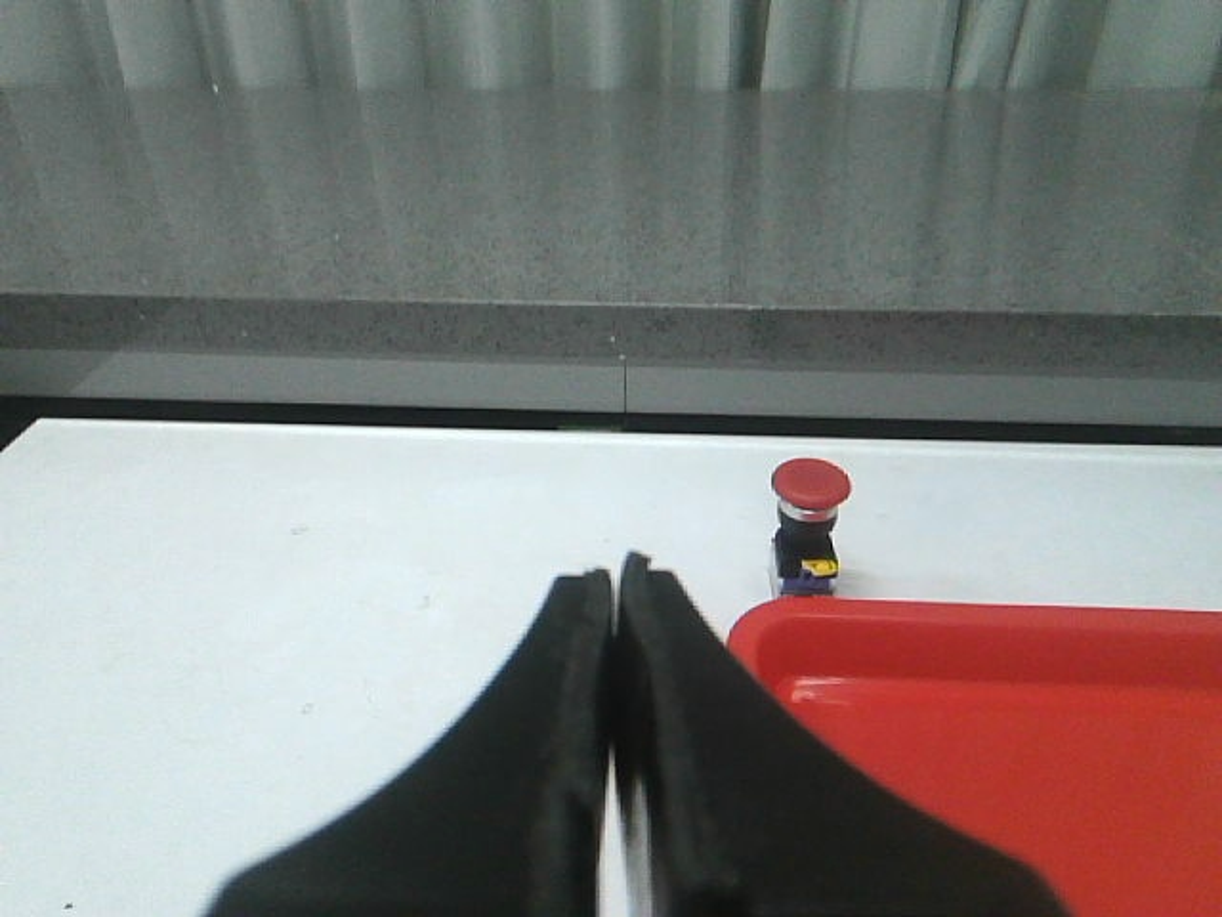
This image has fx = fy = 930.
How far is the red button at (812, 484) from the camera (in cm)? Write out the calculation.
Actual size ~ 3.8 cm
Endpoints: (772, 484), (850, 484)
Apparent size = 850 - 772 = 78 px
Depth = focal length * actual size / apparent size = 930 * 3.8 / 78 = 45.3 cm
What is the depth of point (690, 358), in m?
0.62
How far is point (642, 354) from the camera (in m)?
0.62
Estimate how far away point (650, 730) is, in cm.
8.4
